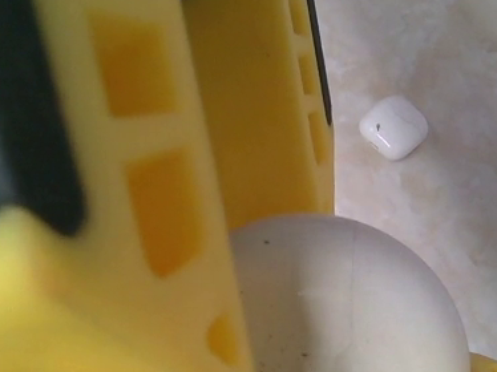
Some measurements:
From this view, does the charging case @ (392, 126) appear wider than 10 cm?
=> nope
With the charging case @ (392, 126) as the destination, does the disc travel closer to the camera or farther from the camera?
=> farther
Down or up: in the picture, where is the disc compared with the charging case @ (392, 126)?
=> down
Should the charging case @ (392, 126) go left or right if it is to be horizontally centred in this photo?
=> left
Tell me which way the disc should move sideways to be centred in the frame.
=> left
